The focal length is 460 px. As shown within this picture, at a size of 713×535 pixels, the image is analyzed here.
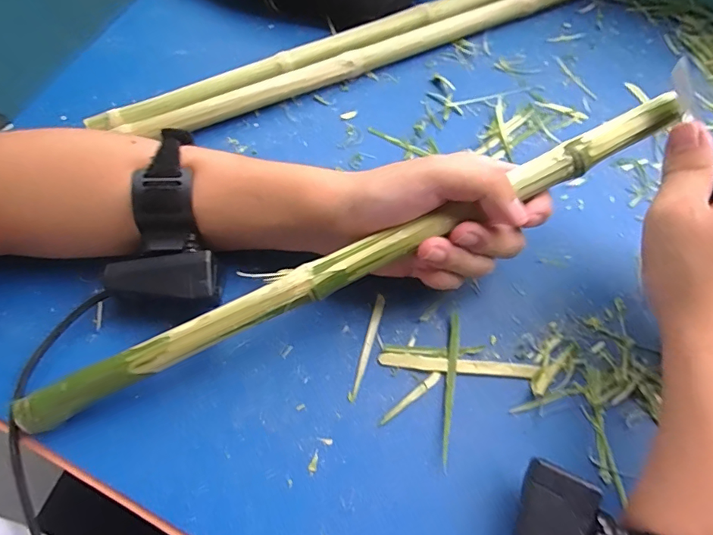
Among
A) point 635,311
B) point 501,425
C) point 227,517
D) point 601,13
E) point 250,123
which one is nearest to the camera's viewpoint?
point 227,517

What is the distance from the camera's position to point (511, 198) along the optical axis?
0.838 feet

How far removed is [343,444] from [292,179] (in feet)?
0.532

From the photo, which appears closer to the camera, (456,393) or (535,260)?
(456,393)

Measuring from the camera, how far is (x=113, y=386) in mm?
253

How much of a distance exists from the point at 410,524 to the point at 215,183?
0.227 meters

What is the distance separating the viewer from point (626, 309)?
31.9 cm

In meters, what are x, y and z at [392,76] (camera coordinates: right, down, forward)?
(0.032, -0.173, 0.416)

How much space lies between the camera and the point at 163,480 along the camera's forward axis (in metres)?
0.258

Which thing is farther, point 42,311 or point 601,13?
point 601,13

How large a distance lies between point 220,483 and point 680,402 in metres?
0.239

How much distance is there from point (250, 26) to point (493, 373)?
389mm

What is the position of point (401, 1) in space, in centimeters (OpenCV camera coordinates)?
(4.1, -24.8, 42.8)

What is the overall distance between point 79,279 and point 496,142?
0.335 meters

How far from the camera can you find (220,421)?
27.2 cm

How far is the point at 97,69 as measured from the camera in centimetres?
40.1

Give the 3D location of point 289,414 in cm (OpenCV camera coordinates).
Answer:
(-4.1, 9.0, 27.7)

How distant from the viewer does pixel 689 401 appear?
21.9 centimetres

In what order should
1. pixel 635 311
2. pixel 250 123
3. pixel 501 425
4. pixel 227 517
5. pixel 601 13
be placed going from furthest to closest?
pixel 601 13 → pixel 250 123 → pixel 635 311 → pixel 501 425 → pixel 227 517

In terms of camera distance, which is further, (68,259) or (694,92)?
(694,92)

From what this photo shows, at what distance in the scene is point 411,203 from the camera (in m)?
0.258

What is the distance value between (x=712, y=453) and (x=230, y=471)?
0.235m

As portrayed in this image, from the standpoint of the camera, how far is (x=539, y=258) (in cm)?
33.6
